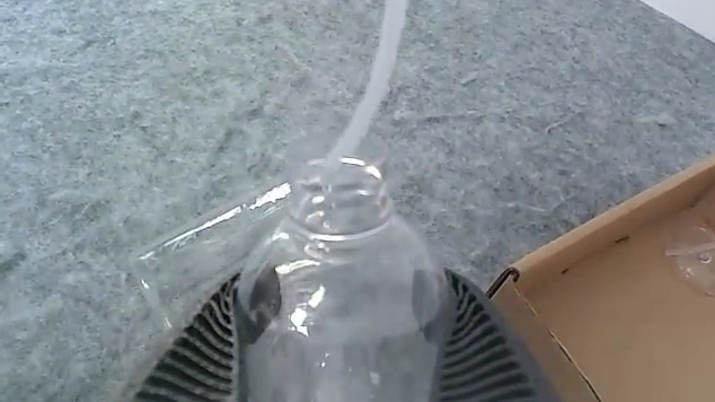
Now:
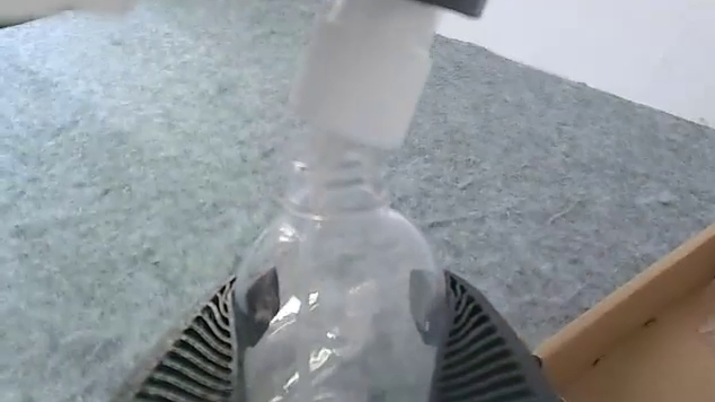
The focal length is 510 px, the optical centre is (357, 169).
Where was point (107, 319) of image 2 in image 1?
[95, 179]
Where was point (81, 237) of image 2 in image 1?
[64, 91]
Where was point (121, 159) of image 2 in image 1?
[103, 7]
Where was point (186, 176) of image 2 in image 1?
[176, 35]
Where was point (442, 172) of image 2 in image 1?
[446, 63]
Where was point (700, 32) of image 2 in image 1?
out of view
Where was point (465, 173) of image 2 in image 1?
[469, 68]
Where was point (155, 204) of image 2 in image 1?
[142, 64]
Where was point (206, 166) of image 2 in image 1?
[198, 26]
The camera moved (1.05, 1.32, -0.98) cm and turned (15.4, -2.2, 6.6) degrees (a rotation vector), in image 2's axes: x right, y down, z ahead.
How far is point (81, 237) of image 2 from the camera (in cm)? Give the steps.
Match in image 1: (64, 91)
Lens distortion: small
With the camera's turn undone = (64, 91) rotated by (-15.4, 2.2, -6.6) degrees = (89, 261)
Disparity in y = 261 - 237 = 24 px
Pixels from centre = 261 - 169 = 92 px
Depth = (focal length * move down - pixels from centre * move ahead) / disparity = (510 * 1.32 - 92 * (-0.98)) / 24 = (673.2 - (-90.16)) / 24 = 763.36 / 24 = 31.8 cm
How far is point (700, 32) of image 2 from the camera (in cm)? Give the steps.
Match in image 1: out of view, so can't triangulate
Depth ~ 37.6 cm
